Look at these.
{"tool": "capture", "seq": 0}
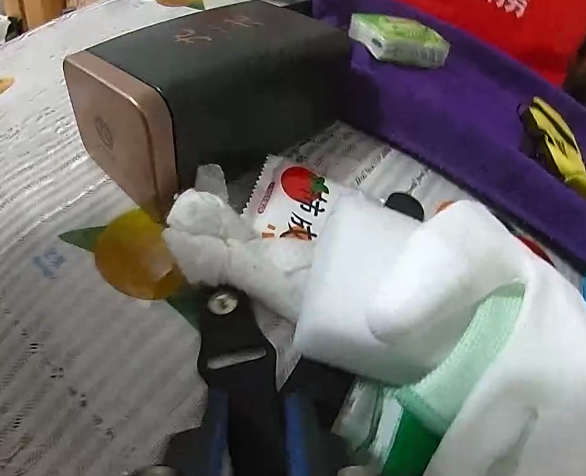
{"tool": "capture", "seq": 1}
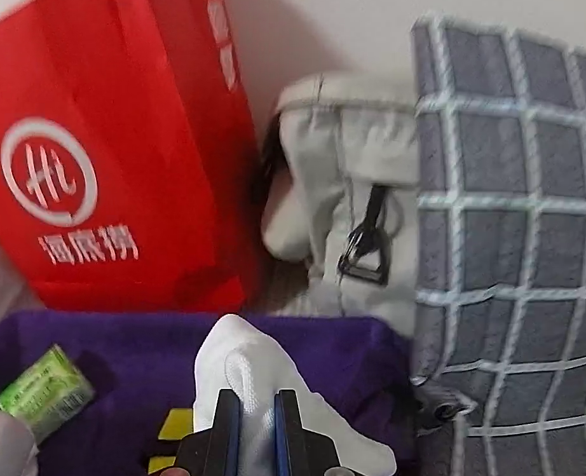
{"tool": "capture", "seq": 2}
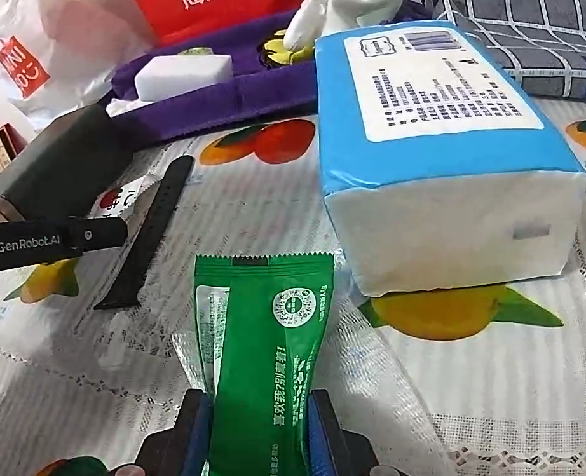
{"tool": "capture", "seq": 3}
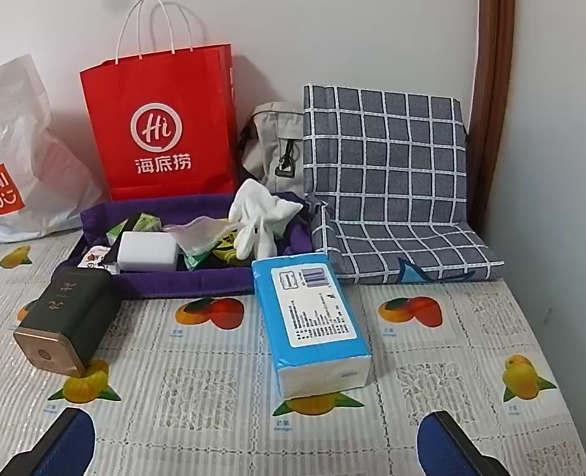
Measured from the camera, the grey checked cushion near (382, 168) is 588 mm away.
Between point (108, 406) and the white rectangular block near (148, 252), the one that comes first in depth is point (108, 406).
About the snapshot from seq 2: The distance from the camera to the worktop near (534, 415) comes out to 100 mm.
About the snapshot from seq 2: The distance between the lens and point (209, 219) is 220 mm.
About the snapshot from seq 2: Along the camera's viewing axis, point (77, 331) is 185 mm out.
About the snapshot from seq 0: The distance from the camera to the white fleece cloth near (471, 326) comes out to 97 mm.
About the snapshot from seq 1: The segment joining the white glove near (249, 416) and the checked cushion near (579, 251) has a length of 170 mm.
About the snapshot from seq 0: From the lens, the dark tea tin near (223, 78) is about 141 mm away.
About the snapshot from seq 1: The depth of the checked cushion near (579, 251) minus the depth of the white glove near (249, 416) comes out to 51 mm.
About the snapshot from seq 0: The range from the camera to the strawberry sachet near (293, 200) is 174 mm.
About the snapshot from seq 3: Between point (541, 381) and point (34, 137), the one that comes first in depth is point (541, 381).
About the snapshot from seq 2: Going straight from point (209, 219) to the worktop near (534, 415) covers 187 mm.
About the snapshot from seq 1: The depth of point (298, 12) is 273 mm.
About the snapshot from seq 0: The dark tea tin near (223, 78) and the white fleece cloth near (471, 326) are 120 mm apart.
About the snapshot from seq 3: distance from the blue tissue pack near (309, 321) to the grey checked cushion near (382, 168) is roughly 312 mm
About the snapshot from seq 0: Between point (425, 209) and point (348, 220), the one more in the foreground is point (348, 220).
